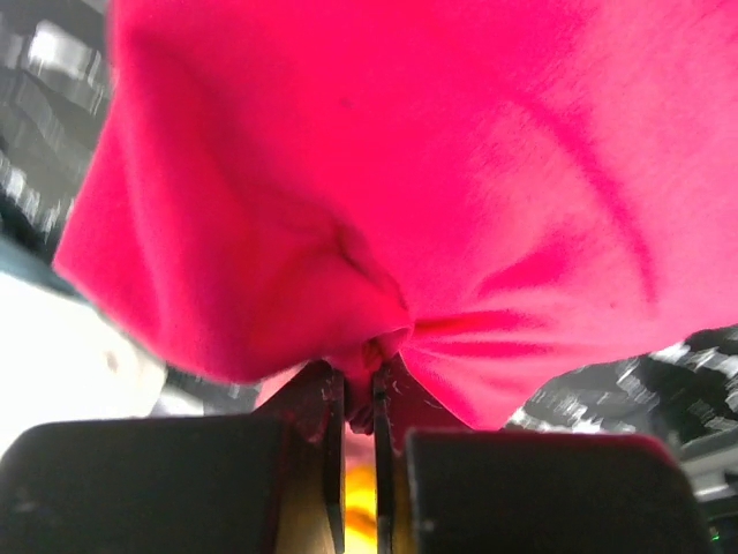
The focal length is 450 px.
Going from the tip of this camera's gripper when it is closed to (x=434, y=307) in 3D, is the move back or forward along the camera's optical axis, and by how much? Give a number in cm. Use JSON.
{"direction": "back", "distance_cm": 2.0}

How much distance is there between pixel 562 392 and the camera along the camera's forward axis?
250mm

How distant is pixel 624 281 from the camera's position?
0.422 ft

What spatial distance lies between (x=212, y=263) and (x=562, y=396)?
0.213 metres

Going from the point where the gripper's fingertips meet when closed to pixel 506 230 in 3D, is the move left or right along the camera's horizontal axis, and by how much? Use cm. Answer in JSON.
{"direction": "right", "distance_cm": 4.0}

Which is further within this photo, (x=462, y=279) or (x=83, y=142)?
(x=83, y=142)

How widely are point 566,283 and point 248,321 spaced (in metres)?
0.089

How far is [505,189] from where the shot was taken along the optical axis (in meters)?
0.123

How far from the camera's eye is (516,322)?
0.134 metres

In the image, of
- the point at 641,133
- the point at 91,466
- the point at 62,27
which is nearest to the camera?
the point at 91,466

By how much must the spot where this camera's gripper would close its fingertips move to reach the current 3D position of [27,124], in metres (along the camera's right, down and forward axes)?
(-0.181, -0.103, 0.087)

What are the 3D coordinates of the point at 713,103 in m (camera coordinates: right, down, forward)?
(0.089, -0.046, 0.115)

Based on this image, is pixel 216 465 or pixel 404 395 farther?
pixel 404 395

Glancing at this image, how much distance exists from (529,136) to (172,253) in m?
0.099

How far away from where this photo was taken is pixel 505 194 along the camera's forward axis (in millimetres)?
123

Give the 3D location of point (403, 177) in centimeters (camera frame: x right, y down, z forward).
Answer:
(0.9, -2.9, 12.7)

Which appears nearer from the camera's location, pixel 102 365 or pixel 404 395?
pixel 404 395

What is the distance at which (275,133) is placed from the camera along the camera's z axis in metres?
0.125

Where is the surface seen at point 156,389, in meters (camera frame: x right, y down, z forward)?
(-0.182, 0.092, 0.380)

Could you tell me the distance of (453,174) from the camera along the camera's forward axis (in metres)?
0.125

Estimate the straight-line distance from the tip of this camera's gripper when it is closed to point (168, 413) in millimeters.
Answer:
411

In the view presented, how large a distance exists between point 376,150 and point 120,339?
1.008ft

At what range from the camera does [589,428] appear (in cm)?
3.4

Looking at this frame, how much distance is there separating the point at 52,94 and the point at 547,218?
23.3 cm

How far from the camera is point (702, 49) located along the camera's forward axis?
112mm

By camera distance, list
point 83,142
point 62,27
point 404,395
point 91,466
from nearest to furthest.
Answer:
point 91,466, point 404,395, point 62,27, point 83,142

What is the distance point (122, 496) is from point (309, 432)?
0.126ft
